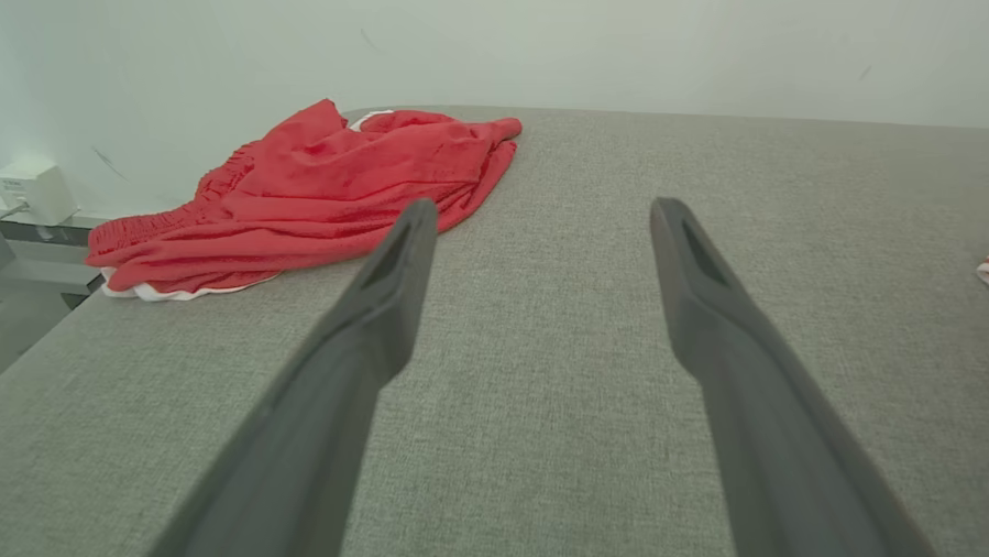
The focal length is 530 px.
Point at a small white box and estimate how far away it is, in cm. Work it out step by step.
Pixel: (32, 189)
Endpoints: (25, 156), (41, 225)
Apparent size = √((41 - 25)² + (225 - 156)²) = 71 px
True size ≈ 11.1 cm
Distance = focal length · true size / apparent size = 530 · 11.1 / 71 = 82.9 cm
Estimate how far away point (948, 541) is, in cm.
17.2
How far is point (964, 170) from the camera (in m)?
0.359
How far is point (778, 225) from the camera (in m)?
0.306
